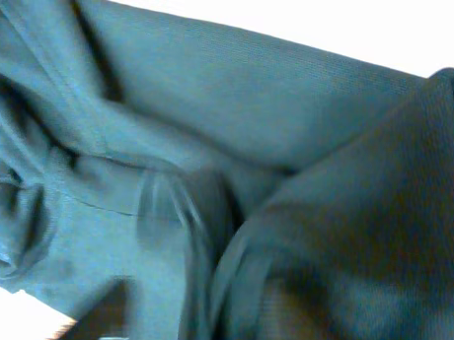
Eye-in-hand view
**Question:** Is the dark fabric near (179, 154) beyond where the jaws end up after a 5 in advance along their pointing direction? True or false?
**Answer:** false

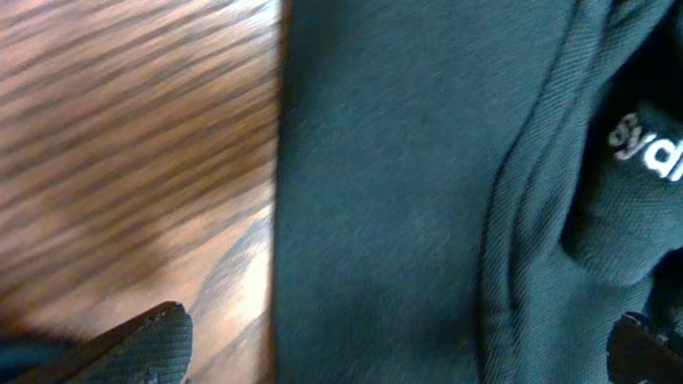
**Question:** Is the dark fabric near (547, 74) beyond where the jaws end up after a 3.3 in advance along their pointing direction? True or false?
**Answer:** false

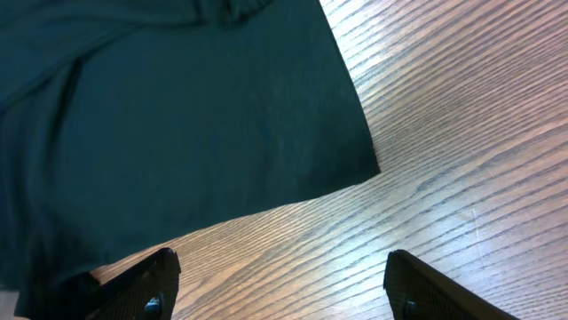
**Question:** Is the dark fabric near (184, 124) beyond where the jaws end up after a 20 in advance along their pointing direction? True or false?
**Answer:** false

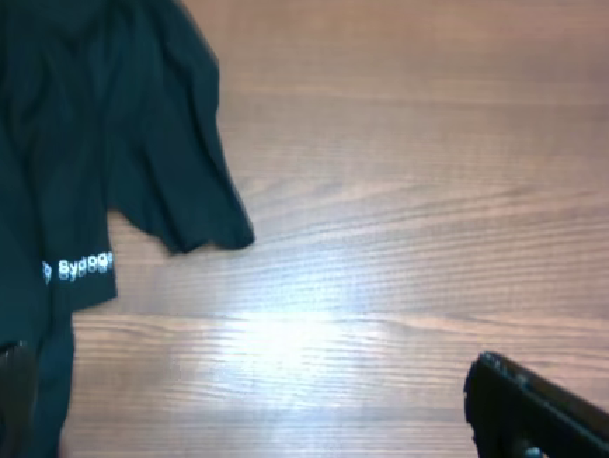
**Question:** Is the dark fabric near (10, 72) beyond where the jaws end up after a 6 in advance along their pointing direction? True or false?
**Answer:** true

